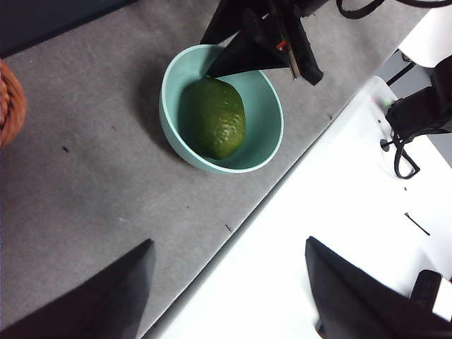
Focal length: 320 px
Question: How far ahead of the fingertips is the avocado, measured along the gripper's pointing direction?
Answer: 17.2 centimetres

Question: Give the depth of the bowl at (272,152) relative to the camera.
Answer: 28.2 centimetres

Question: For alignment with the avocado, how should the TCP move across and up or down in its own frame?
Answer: 1.6 centimetres to the left, then 1.7 centimetres up

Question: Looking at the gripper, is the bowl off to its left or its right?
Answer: right

